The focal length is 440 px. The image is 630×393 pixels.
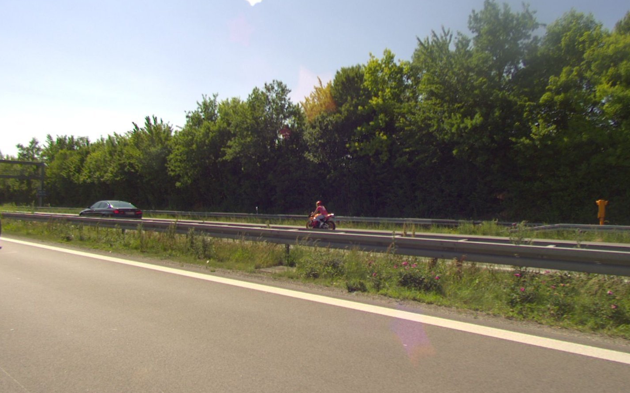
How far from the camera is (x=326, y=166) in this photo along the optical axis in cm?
4031

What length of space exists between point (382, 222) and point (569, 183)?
11.2m

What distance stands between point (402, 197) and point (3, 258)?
25825 millimetres

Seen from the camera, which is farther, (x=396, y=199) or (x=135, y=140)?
(x=135, y=140)

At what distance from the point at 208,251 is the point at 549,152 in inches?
866

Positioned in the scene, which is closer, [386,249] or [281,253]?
[386,249]

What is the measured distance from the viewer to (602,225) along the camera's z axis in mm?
22053

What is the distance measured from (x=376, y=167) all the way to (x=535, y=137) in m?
12.7

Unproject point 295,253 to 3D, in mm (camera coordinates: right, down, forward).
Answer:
(-454, 1287, 10160)

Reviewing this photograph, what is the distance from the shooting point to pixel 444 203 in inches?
1210

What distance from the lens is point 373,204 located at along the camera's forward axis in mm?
35872

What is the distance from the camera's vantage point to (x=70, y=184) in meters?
70.7

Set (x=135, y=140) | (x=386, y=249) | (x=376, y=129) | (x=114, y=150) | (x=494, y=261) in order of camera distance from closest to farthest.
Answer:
(x=494, y=261) < (x=386, y=249) < (x=376, y=129) < (x=135, y=140) < (x=114, y=150)

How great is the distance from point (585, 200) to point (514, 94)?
289 inches

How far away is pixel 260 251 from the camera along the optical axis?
9468mm

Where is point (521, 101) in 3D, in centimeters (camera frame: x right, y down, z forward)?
(1261, -569, 2702)

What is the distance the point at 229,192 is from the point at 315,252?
118ft

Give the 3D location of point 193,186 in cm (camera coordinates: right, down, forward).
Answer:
(-1363, -105, 4912)

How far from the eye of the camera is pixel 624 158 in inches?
926

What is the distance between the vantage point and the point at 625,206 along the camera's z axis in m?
24.1

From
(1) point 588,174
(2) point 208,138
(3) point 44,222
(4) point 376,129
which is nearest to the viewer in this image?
(3) point 44,222

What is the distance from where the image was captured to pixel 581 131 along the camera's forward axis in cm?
2521
